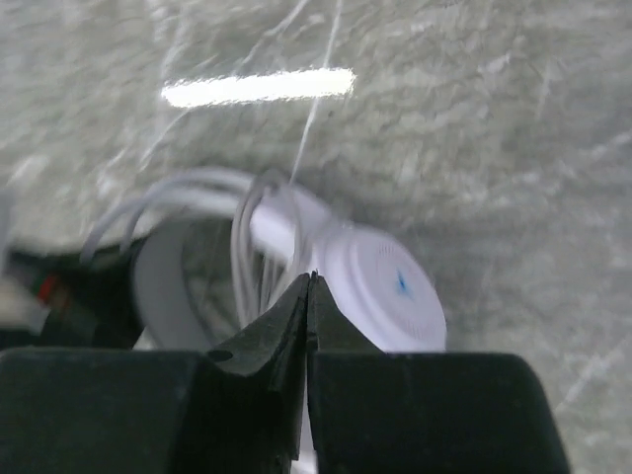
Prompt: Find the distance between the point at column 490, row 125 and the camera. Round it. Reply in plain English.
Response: 22 centimetres.

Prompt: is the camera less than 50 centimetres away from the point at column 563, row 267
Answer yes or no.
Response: Yes.

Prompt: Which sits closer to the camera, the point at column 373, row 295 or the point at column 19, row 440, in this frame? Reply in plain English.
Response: The point at column 19, row 440 is closer.

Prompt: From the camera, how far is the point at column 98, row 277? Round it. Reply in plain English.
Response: Around 22 centimetres.

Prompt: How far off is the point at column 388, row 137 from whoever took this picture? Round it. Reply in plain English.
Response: It's about 24 centimetres away.

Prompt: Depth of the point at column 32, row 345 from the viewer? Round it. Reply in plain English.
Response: It's 18 centimetres away.

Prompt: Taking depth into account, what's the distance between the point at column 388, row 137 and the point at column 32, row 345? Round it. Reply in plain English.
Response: They're about 22 centimetres apart.

